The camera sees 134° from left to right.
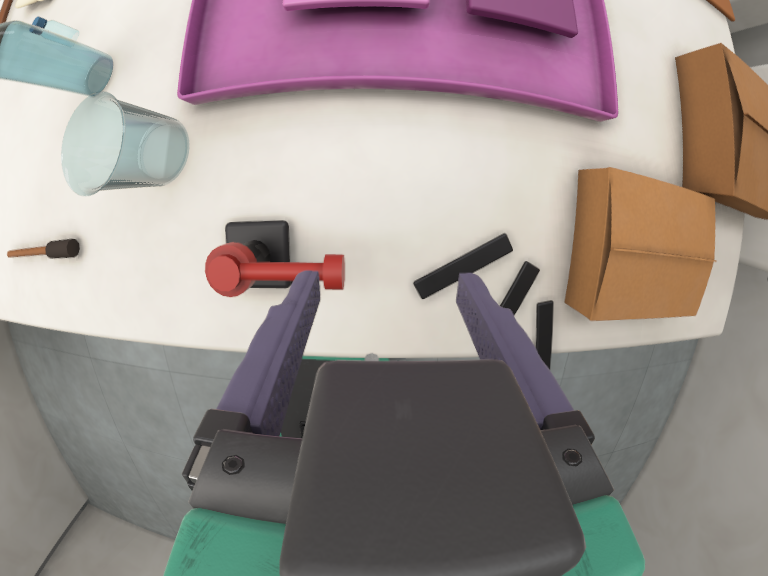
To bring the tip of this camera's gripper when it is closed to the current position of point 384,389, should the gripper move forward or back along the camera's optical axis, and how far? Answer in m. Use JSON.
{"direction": "back", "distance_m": 0.125}

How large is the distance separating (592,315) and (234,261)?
36.6cm

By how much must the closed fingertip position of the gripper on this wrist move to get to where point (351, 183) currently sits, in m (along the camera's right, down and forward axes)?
(-0.037, -0.109, 0.165)

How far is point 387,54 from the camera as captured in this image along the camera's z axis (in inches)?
11.41

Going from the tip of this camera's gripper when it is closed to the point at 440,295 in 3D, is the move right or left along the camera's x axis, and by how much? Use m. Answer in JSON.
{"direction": "right", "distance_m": 0.061}

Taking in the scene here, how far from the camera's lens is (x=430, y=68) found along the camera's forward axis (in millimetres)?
295

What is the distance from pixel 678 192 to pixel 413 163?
0.330 m

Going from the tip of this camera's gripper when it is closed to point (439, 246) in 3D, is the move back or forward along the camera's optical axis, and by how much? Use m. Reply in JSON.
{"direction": "forward", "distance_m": 0.186}

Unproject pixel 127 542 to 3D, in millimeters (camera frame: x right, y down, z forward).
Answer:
(-2106, 2090, 1523)

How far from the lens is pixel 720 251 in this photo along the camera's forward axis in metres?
0.360

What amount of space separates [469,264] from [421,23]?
280 millimetres

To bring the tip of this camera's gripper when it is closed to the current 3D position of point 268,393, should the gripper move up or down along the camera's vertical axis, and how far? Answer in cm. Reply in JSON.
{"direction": "down", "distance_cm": 3.0}

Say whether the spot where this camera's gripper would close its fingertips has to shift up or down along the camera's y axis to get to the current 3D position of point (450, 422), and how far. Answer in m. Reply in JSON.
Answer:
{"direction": "down", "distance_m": 0.018}

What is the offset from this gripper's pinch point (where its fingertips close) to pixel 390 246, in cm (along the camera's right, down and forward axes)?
(0.4, -4.4, 18.5)

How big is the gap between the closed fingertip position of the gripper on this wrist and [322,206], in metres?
0.204

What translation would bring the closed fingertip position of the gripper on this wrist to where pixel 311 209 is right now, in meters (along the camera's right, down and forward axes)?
(-0.080, -0.083, 0.172)

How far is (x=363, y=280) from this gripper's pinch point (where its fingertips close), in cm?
19.7

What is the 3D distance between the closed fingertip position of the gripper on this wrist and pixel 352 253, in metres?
0.193

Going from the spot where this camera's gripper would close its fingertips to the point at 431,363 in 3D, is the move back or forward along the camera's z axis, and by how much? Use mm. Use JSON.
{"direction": "back", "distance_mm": 119}

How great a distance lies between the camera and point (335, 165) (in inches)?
12.92
